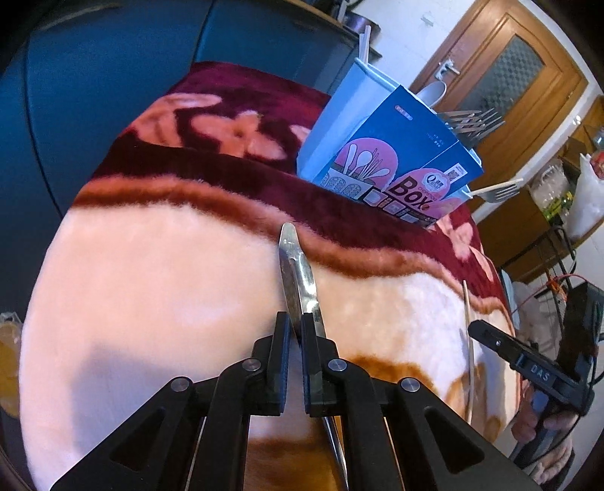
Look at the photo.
Tell me the distance between the camera and the point at (170, 265).
1) 11cm
2) 6cm
Answer: 1
Tell me the distance between the camera and the metal utensil handle near (293, 272).
1) 13cm
2) 7cm
Answer: 1
Tell me the distance between the camera and the point at (481, 320).
1) 17cm
2) 96cm
3) 54cm
4) 30cm
Answer: 1
